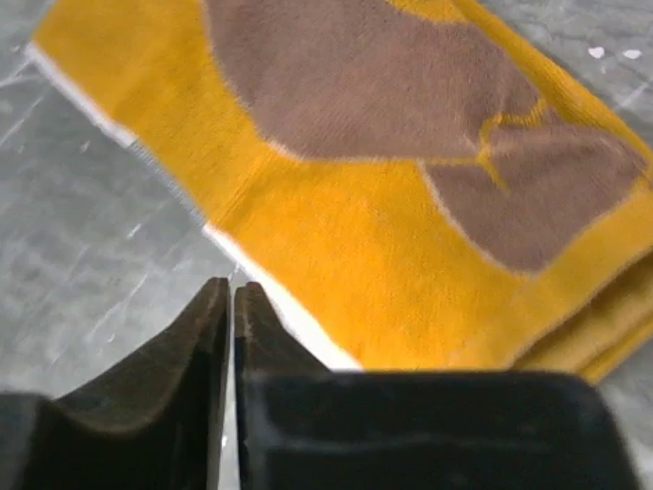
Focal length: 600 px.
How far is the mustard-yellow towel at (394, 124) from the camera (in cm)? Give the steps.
Physical size ≈ 12.6 cm
Edge pixels: (251, 269), (499, 20)
Size in pixels = √((499 − 251)² + (269 − 20)²) = 351 px
Depth = focal length × physical size ÷ size in pixels = 600 × 12.6 ÷ 351 = 21.5 cm
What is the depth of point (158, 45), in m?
0.238
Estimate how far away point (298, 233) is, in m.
0.223
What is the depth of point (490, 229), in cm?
19.7
